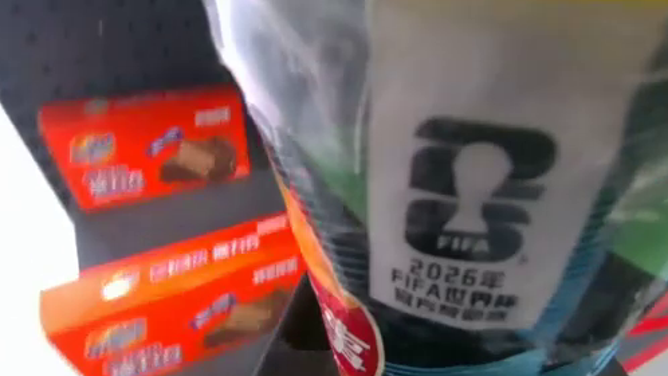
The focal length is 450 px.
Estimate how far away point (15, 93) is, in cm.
35.0
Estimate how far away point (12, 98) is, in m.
0.352
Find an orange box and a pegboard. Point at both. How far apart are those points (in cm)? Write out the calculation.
Orange box: at (146, 145), depth ≈ 39.5 cm
Pegboard: at (57, 47), depth ≈ 34.3 cm
Gap across the image ≈ 7.6 cm
Depth gap = 39.5 − 34.3 = 5.2 cm
Distance = √(gap across the image² + depth gap²) = √(7.6² + 5.2²) = 9.2 cm
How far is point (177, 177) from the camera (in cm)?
43.3
